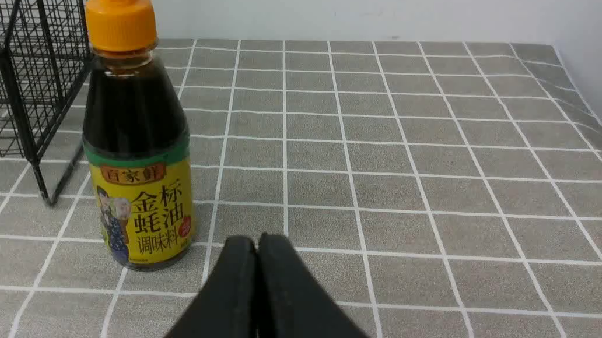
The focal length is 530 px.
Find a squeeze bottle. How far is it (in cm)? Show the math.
Position in the image: (138, 140)
Edge pixels: (85, 107), (179, 101)
Size in the image = sqrt((179 - 85)^2 + (107 - 101)^2) = 94 px
True size ≈ 4.7 cm
Depth = focal length * true size / size in the image = 530 * 4.7 / 94 = 26.5 cm
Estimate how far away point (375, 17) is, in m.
0.572
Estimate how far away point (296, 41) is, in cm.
59.2
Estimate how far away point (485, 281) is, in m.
0.311
